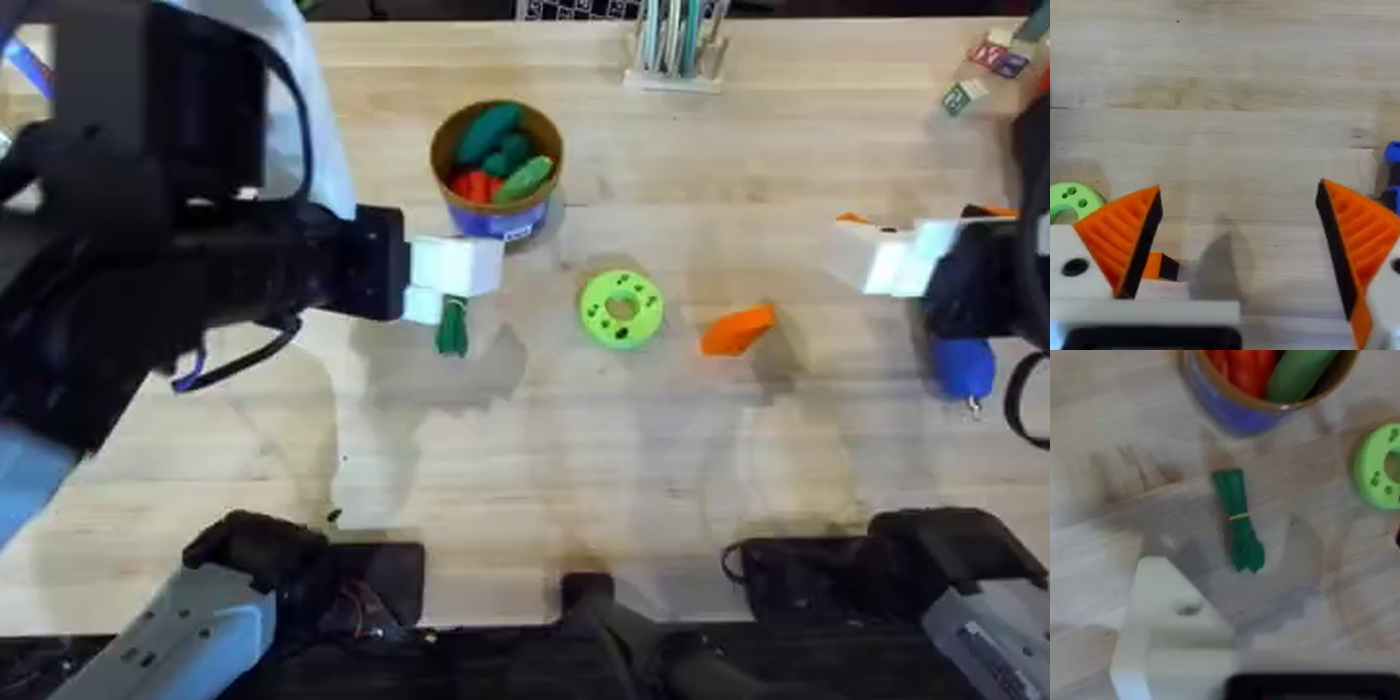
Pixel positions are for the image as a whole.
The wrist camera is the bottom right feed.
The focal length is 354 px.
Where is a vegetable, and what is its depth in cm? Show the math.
Location: (1238, 532)
Edge pixels: (1227, 470), (1251, 572)
Apparent size = √((1251 − 1227)² + (572 − 470)²) = 105 px
Actual size ≈ 10.5 cm
Depth = focal length × actual size / apparent size = 354 × 10.5 / 105 = 35.4 cm
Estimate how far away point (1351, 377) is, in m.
0.406
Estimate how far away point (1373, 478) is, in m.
0.383
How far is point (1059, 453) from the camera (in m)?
0.321
